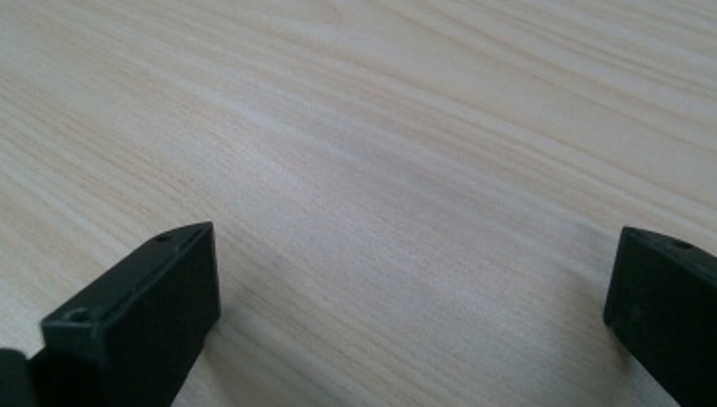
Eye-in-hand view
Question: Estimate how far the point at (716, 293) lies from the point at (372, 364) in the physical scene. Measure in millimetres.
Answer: That's roughly 64 mm.

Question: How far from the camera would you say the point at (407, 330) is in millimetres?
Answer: I'd estimate 99 mm.

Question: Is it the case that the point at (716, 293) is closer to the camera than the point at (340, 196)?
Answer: Yep.

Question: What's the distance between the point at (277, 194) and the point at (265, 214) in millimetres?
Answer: The distance is about 6 mm.

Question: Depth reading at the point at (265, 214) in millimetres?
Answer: It's about 114 mm away.

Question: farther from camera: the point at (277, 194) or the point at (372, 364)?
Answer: The more distant is the point at (277, 194).

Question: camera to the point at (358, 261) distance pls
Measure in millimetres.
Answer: 107 mm, roughly.

